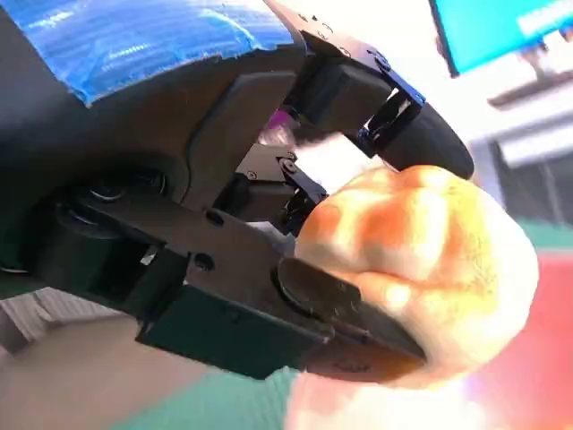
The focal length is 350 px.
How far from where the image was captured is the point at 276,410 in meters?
0.312

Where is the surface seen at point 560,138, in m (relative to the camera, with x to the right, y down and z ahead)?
(0.635, -0.182, 0.804)

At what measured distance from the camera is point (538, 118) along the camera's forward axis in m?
0.800

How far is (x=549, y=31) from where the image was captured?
0.871 m

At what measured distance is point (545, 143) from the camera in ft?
2.701

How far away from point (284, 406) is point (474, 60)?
38.04 inches

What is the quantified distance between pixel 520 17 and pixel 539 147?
33.6 centimetres

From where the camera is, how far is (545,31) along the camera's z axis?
0.871m

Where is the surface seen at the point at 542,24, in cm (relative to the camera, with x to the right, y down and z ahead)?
(64.0, -48.0, 86.8)

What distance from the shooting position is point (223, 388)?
37.2 cm

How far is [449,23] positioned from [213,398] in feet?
3.320

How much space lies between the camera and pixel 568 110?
0.769 metres

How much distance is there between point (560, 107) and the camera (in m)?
0.774

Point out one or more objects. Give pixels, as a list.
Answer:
- roll (430, 260)
